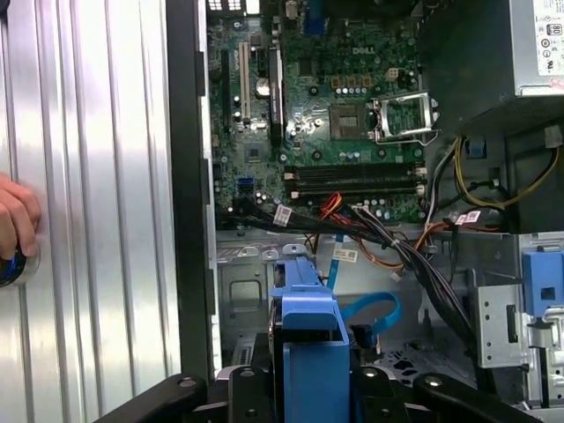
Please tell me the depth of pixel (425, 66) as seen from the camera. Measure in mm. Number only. 408
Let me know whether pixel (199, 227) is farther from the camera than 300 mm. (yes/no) no
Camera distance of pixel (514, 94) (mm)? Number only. 268
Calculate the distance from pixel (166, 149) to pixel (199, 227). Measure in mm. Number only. 208
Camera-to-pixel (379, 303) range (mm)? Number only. 414
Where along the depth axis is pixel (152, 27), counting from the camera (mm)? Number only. 413
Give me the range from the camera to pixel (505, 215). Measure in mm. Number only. 406
